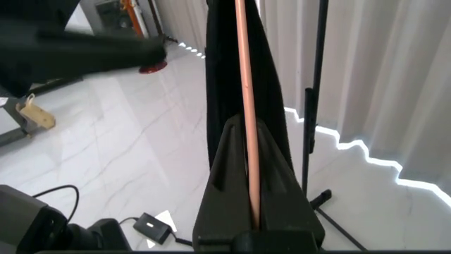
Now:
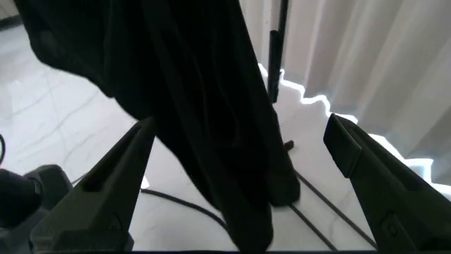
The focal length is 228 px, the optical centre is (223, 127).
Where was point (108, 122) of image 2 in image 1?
[146, 169]
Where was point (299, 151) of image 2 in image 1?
[338, 201]
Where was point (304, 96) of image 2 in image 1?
[340, 141]
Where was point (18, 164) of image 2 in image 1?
[64, 208]
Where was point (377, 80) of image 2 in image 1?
[419, 125]
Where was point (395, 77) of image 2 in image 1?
[440, 122]
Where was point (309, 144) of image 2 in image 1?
[350, 193]
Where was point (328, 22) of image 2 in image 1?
[359, 70]
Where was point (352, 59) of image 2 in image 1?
[388, 105]
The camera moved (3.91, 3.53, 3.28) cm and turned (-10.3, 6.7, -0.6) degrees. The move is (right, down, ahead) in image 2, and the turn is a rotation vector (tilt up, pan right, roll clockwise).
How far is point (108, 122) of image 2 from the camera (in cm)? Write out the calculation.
Match in image 1: (146, 169)
Lens distortion: small
With the camera's turn undone = (146, 169) rotated by (10.3, -6.7, 0.6) degrees = (116, 128)
Parallax in x = 116 - 108 = 8 px, too small to triangulate
Depth by eye: about 146.9 cm
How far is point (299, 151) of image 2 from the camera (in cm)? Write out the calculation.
Match in image 1: (338, 201)
Lens distortion: small
With the camera's turn undone = (338, 201) rotated by (10.3, -6.7, 0.6) degrees = (302, 156)
Parallax in y = 156 - 151 = 5 px, too small to triangulate
Depth by eye: about 121.5 cm
